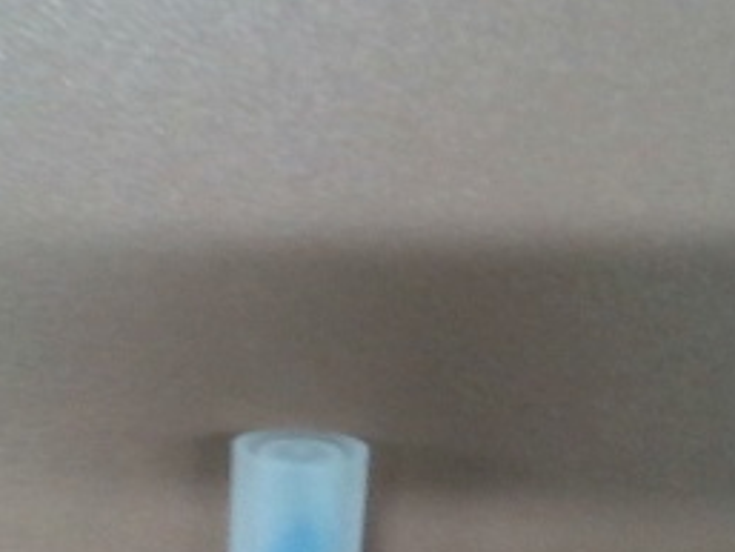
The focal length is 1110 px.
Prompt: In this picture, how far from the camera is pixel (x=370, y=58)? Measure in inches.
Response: 5.1 in

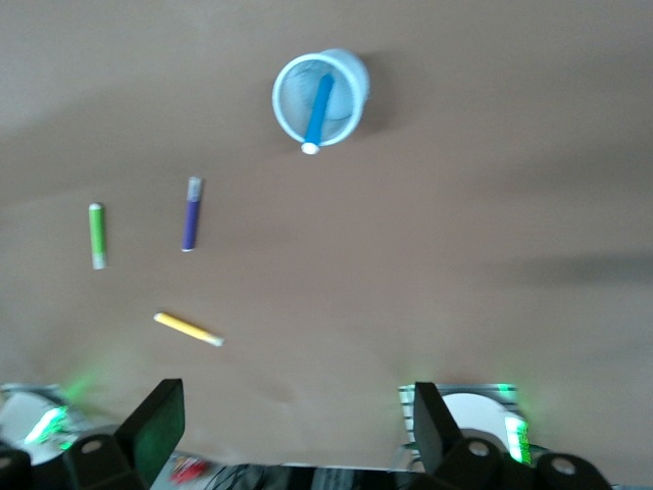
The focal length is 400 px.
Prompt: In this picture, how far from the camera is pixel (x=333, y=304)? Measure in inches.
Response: 25.8 in

